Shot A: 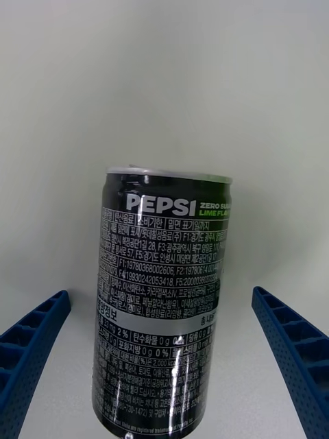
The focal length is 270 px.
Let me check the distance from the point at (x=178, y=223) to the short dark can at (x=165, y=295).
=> 0.025 m
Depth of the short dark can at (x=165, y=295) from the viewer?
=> 0.093 m
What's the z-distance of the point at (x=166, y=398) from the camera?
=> 0.098 m
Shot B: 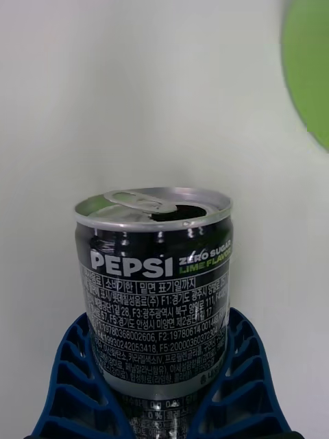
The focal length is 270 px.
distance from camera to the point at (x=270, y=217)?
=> 0.158 m
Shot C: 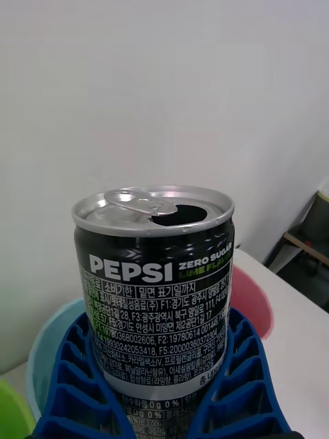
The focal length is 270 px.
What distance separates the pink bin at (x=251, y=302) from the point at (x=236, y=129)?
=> 0.317 m
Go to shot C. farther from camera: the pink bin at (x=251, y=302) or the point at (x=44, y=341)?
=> the pink bin at (x=251, y=302)
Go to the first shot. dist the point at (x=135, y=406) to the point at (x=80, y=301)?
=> 0.059 m
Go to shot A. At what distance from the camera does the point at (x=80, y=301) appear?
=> 0.139 m
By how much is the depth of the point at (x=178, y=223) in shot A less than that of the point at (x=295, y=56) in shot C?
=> 0.426 m
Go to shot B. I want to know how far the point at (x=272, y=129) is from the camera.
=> 0.163 m
